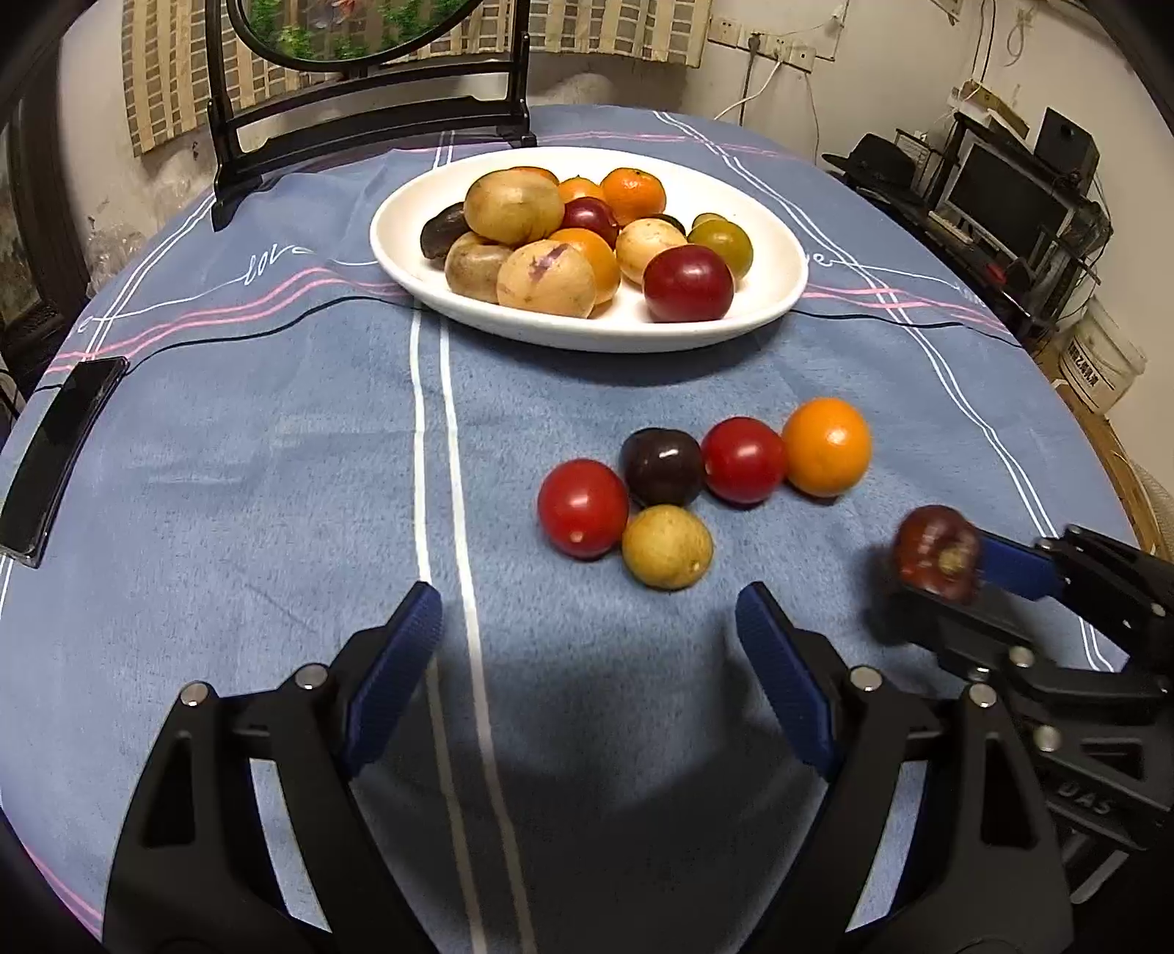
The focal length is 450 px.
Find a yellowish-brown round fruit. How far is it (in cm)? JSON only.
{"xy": [666, 547], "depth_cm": 12.3}
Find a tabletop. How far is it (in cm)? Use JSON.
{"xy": [221, 455], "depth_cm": 14.8}
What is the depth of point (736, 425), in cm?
14.9
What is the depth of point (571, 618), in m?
0.13
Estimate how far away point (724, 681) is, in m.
0.12
